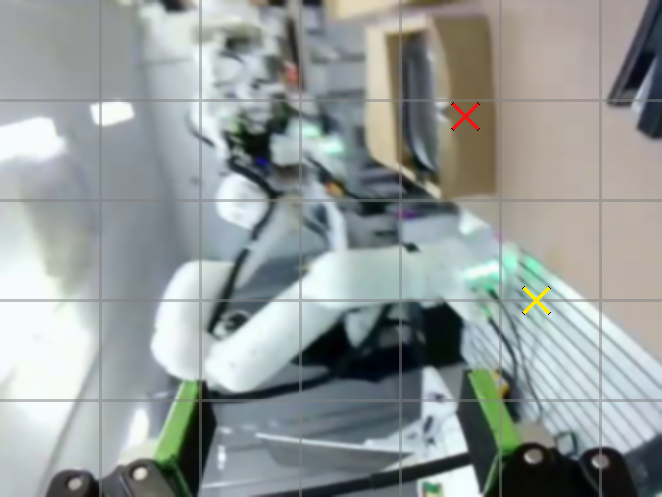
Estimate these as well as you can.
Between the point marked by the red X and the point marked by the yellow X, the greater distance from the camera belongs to the point marked by the yellow X.
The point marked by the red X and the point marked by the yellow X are 406mm apart.
